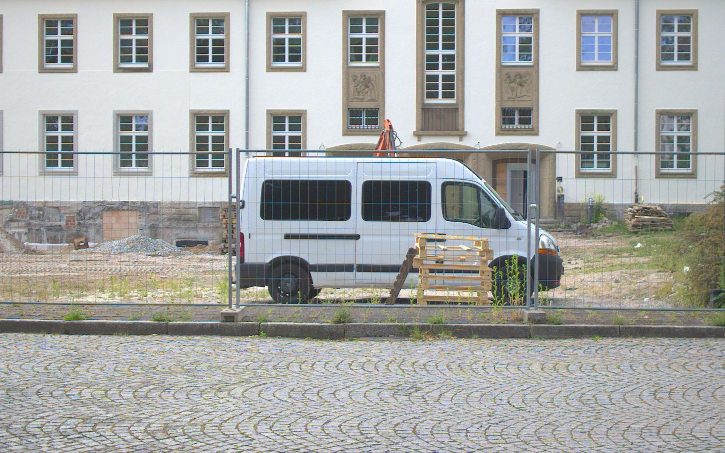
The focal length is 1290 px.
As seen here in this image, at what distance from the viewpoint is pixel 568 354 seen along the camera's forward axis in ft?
42.3

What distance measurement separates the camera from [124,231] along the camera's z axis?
50.1 m

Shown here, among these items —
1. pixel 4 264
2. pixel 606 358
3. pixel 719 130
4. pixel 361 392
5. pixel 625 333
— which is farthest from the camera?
pixel 719 130

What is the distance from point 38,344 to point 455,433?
20.9ft

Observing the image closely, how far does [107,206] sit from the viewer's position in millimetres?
50093

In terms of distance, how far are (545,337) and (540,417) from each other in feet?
18.7

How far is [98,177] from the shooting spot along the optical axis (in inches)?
1974

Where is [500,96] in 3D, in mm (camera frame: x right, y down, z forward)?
(5297, -4721, 48800)

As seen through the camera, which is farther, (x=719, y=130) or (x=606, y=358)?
(x=719, y=130)

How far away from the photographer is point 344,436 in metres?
7.99

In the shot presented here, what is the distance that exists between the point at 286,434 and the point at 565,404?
242 cm

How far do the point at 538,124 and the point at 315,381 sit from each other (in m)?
39.4

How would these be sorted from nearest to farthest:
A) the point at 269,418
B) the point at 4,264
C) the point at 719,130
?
the point at 269,418 → the point at 4,264 → the point at 719,130

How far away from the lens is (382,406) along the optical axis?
9.22 metres

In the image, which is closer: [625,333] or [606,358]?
[606,358]

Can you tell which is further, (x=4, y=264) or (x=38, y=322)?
(x=4, y=264)

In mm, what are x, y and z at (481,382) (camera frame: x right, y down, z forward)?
(996, 1313, 10637)

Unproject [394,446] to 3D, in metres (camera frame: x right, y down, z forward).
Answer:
(0.21, 1.35, 7.80)

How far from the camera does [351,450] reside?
7639 millimetres

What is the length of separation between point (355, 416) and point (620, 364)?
405cm

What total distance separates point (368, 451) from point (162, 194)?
43.1 metres

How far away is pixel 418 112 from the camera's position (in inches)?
1932

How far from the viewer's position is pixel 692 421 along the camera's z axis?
8675 millimetres
